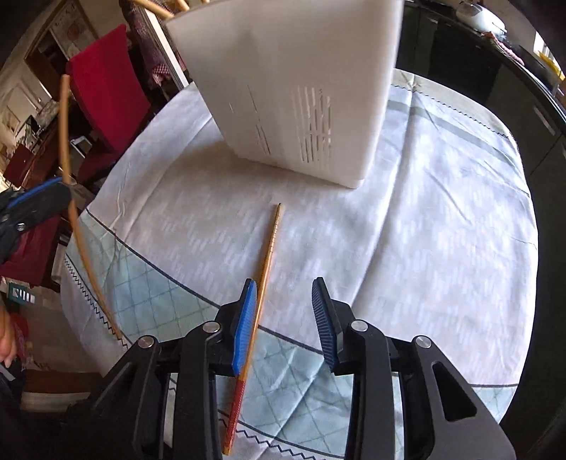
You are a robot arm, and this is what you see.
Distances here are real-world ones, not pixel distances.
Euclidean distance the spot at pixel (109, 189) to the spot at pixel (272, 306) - 29 cm
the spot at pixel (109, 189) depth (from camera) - 25 cm
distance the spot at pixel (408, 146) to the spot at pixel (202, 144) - 23 cm
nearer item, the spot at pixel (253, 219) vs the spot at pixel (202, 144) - the spot at pixel (253, 219)
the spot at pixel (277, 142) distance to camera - 16 cm
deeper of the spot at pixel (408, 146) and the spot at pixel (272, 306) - the spot at pixel (408, 146)
